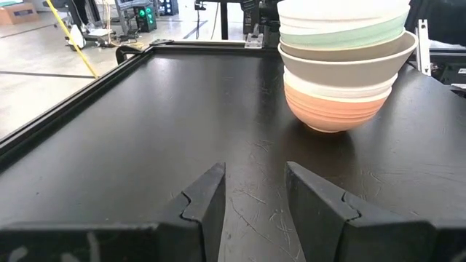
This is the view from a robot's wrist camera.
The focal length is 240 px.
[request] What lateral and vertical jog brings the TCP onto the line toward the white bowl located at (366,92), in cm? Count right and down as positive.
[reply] [13.3, -1.0]
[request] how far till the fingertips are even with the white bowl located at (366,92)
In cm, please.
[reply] 16.0
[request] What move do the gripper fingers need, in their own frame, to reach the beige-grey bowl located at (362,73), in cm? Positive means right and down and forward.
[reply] [11.8, -3.2, 14.6]
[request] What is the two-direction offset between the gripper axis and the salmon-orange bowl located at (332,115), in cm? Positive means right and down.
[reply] [10.8, 2.2]
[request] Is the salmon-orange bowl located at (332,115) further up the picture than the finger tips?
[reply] yes
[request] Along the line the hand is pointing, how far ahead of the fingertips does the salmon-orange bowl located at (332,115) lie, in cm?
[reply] 18.0
